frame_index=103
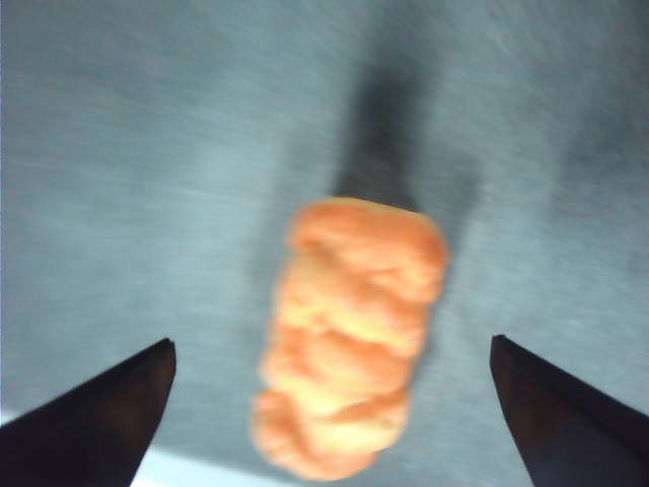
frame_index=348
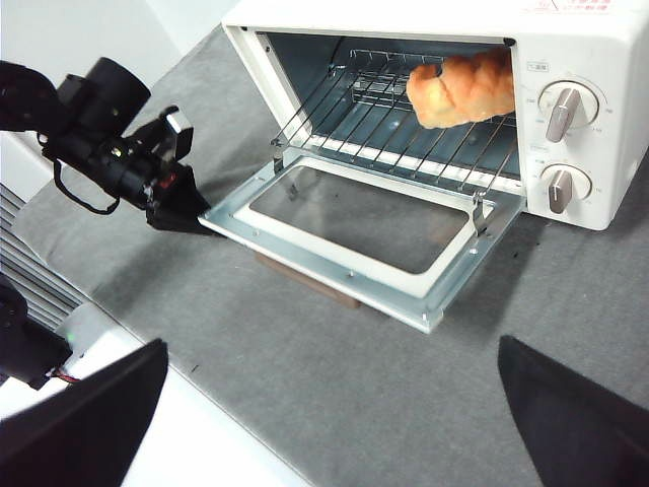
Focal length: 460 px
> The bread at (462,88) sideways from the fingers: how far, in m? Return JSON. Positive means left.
{"left_m": -0.102}
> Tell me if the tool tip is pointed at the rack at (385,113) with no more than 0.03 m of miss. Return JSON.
{"value": false}
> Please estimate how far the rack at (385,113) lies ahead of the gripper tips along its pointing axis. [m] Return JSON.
{"value_m": 0.421}
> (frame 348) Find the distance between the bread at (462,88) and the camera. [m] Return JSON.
{"value_m": 0.363}
